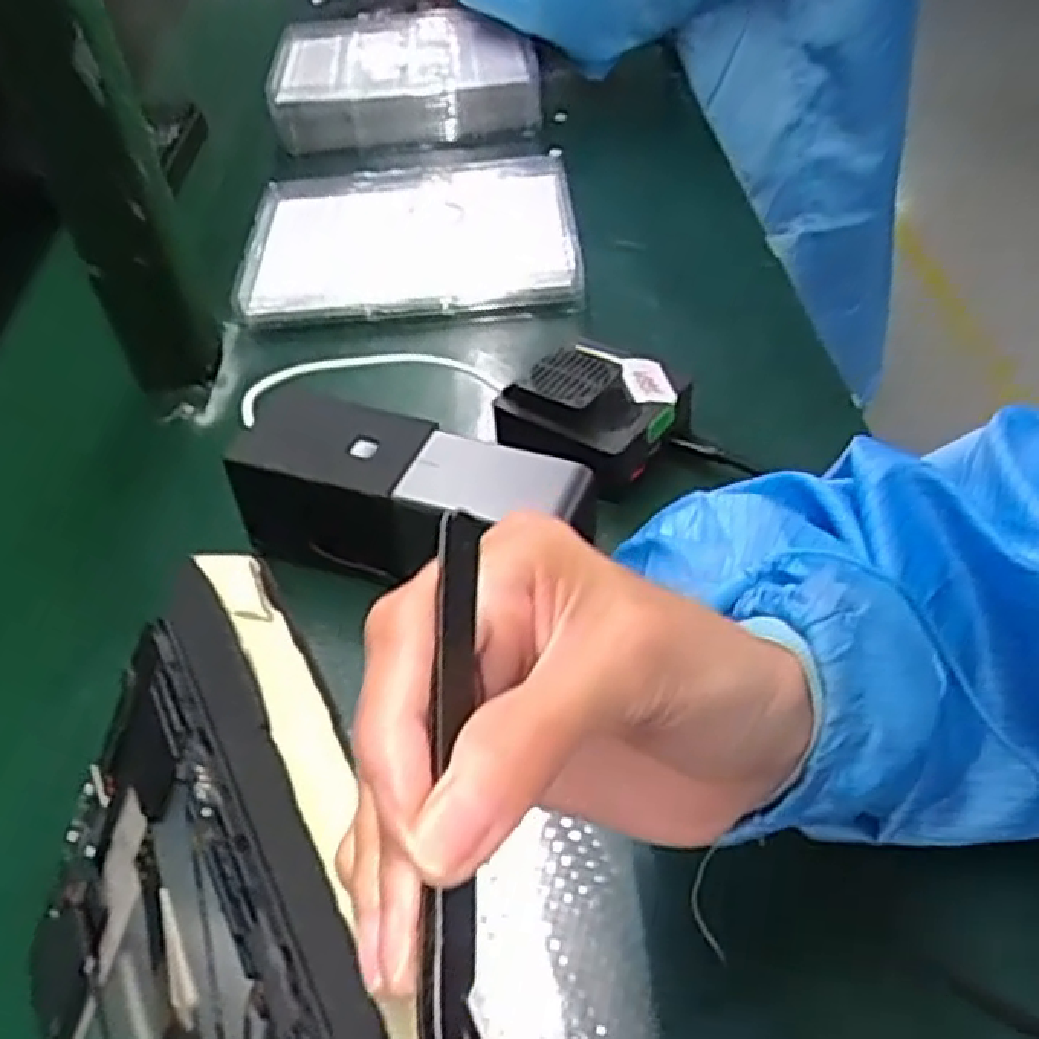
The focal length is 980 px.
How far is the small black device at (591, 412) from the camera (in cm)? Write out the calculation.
Opposite edges: (504, 387), (648, 463)
Real span ≈ 8.2 cm
Span in the image = sqrt((648 - 504)^2 + (463 - 387)^2) = 163 px
Depth = focal length * real span / span in the image = 980 * 8.2 / 163 = 49.3 cm
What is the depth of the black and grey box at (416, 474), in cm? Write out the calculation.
Opposite edges: (228, 450), (592, 539)
Real span ≈ 17.1 cm
Span in the image = sqrt((592 - 228)^2 + (539 - 450)^2) = 375 px
Depth = focal length * real span / span in the image = 980 * 17.1 / 375 = 44.7 cm
